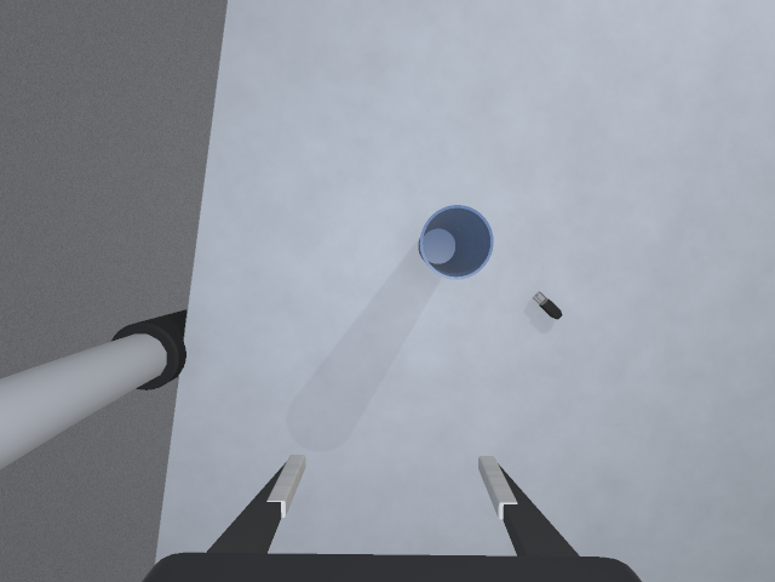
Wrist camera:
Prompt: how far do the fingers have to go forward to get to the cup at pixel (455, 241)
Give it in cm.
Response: 28.4

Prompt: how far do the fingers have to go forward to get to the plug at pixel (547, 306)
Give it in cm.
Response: 28.2

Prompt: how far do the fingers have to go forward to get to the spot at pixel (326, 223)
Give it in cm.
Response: 28.5

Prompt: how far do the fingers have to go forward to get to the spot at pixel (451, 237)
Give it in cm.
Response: 28.7

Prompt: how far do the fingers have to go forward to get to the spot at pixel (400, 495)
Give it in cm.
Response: 28.4

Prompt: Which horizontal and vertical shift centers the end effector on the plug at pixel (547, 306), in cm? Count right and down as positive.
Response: 20.8, -3.6

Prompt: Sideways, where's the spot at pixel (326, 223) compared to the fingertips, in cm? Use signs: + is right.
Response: -8.6

